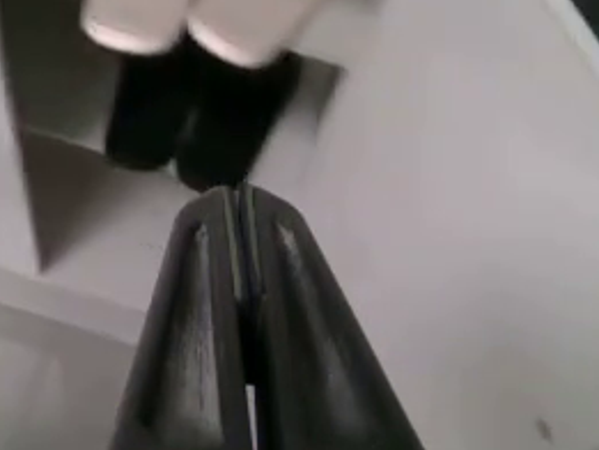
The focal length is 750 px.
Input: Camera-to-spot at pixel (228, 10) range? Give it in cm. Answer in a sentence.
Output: It's 57.6 cm away.
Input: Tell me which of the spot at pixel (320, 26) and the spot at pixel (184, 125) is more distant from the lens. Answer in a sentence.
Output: The spot at pixel (184, 125) lies farther out.
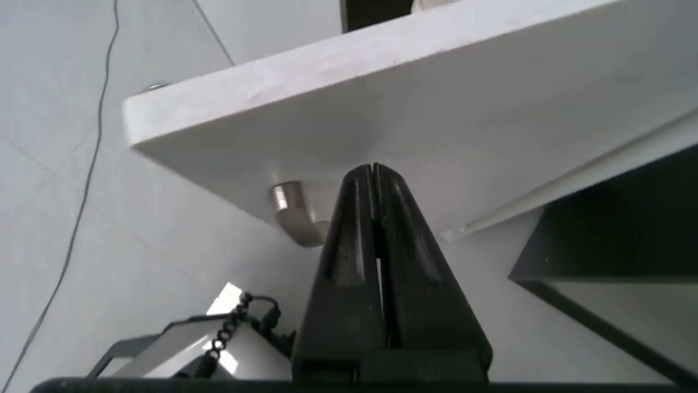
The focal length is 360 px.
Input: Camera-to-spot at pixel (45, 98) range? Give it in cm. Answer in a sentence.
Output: It's 106.7 cm away.
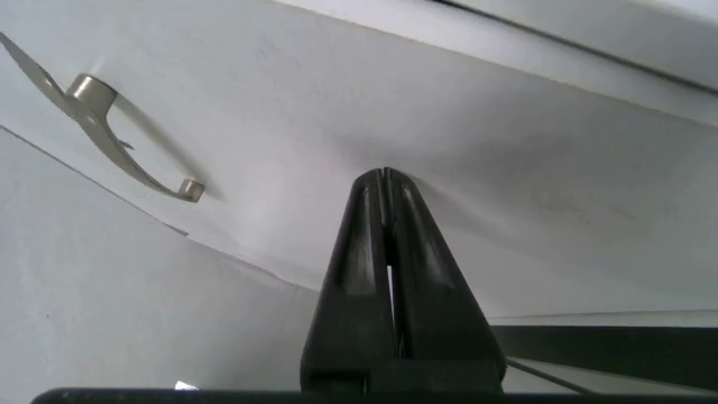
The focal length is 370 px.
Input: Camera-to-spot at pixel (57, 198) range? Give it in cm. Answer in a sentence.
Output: It's 90.0 cm away.
